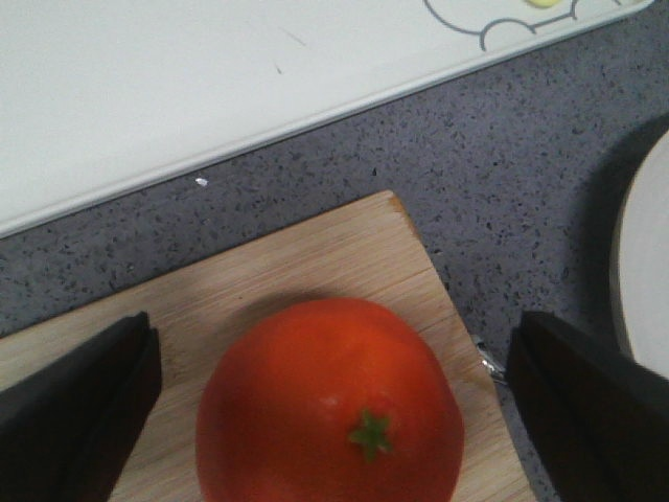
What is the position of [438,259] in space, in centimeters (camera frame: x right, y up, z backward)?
(4.2, -1.3, -20.7)

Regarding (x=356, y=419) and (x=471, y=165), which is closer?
(x=356, y=419)

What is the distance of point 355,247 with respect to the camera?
185 millimetres

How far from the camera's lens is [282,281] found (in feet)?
0.579

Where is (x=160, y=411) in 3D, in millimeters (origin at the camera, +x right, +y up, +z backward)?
(-54, -56, -158)

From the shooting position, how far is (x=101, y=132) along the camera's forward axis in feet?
0.639

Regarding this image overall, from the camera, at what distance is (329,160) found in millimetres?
211

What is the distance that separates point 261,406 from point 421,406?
1.44 inches

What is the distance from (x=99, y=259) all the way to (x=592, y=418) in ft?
0.530

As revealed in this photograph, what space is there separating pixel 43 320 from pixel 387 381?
0.122 m

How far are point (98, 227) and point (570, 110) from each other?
210mm

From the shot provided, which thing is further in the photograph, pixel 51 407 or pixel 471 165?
pixel 471 165

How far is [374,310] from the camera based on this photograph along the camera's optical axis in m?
0.139

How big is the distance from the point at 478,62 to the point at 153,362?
188 millimetres

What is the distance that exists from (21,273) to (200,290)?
6.2 cm

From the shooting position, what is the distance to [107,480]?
0.263 ft

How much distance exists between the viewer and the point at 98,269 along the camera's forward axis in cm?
18.1

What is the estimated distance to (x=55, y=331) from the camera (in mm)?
158

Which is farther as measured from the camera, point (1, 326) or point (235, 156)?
point (235, 156)

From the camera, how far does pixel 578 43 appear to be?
25.5cm

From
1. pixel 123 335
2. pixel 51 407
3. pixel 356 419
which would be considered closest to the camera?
pixel 51 407

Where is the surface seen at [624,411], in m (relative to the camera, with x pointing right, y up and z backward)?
(0.039, -0.025, -0.070)

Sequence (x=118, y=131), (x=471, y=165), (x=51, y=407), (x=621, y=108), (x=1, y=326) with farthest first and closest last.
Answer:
(x=621, y=108)
(x=471, y=165)
(x=118, y=131)
(x=1, y=326)
(x=51, y=407)
